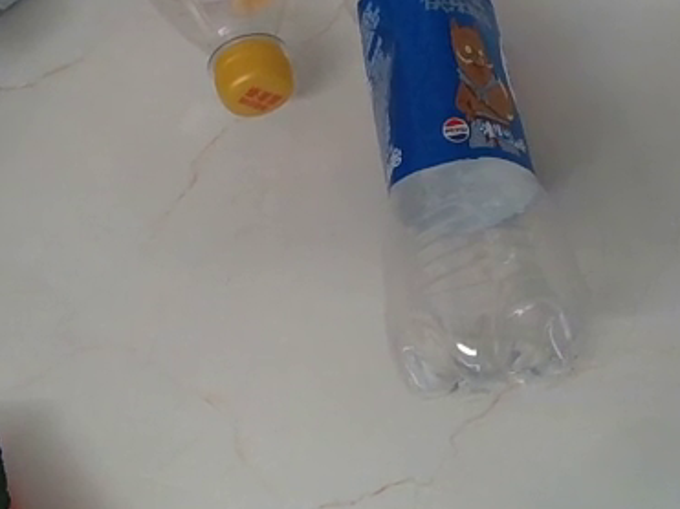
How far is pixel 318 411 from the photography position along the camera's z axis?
0.895 ft

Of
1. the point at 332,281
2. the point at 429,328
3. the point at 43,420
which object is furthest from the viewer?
the point at 43,420

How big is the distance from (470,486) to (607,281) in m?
0.08

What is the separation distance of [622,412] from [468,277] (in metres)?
0.08

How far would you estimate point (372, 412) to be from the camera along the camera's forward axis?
0.868 ft

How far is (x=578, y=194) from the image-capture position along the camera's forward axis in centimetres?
25.6

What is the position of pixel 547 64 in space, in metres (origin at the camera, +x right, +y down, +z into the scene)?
(0.080, -0.073, 0.273)

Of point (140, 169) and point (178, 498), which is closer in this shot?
point (178, 498)

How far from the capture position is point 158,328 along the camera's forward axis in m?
0.31

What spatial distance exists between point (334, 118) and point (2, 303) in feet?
0.60

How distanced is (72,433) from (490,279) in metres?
0.20

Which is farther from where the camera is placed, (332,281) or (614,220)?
(332,281)

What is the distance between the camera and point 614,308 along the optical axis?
0.795 ft

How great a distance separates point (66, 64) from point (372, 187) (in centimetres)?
19.2

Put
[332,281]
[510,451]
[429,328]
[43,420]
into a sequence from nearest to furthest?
[429,328], [510,451], [332,281], [43,420]

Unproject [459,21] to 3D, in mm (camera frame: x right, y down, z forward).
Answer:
(38, -75, 226)

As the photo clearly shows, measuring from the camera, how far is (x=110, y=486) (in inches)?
11.72

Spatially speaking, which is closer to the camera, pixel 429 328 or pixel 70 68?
pixel 429 328

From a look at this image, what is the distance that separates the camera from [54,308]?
0.33m

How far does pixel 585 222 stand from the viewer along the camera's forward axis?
0.830 feet

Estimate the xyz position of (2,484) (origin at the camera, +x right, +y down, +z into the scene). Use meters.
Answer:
(-0.045, 0.031, 0.098)

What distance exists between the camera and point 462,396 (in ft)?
0.83

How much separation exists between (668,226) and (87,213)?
251 millimetres
